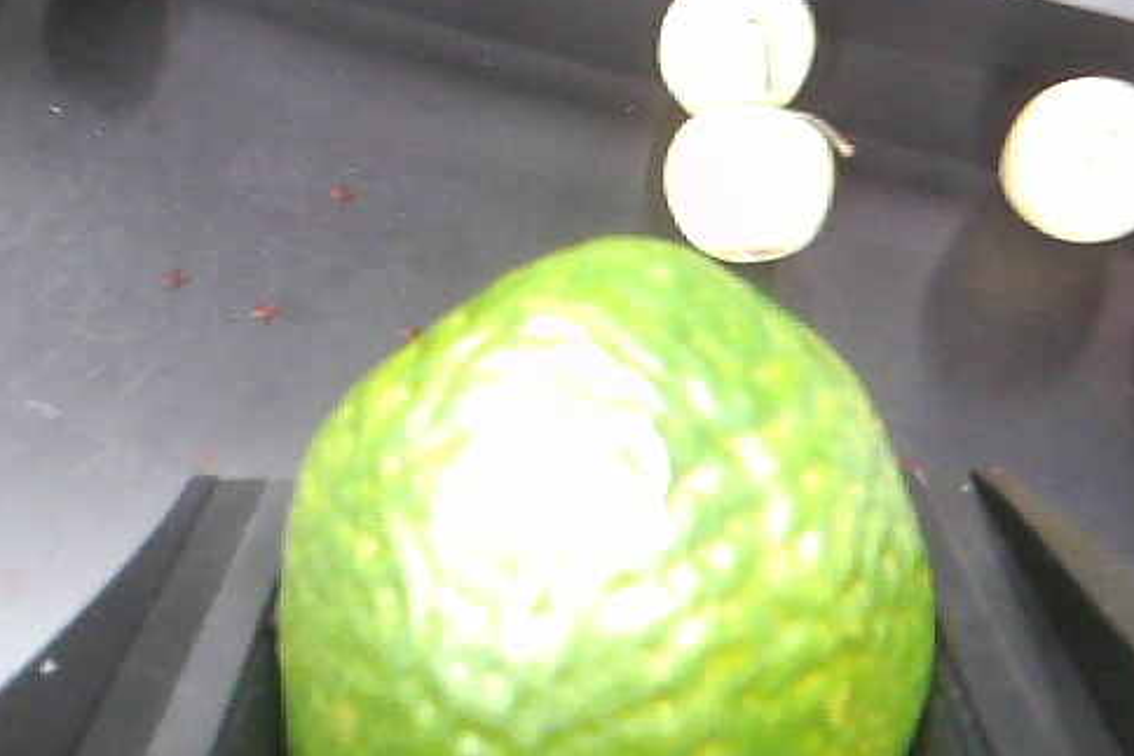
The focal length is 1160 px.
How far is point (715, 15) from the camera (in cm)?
62.6
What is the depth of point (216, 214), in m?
0.61
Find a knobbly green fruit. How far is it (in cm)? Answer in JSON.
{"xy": [605, 581], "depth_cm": 8.2}
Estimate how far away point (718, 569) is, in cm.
8.4
